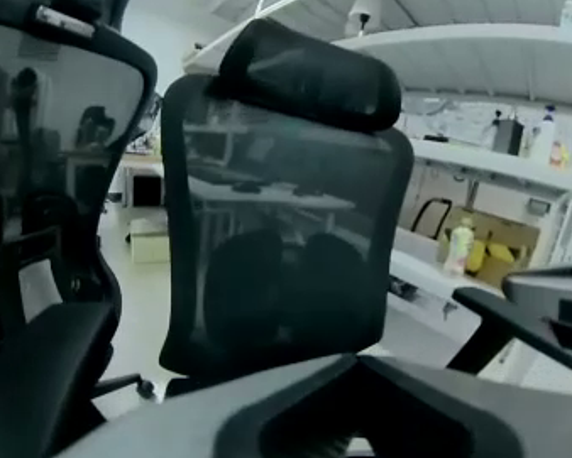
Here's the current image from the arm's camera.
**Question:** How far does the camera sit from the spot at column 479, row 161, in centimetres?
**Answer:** 56.0

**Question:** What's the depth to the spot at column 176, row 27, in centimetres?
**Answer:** 267.5

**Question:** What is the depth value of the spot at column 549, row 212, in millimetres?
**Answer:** 1308

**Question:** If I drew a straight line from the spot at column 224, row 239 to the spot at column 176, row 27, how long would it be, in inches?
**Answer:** 141.1

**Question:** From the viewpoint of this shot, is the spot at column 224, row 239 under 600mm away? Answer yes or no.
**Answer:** Yes.

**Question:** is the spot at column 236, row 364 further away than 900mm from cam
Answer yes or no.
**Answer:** No.

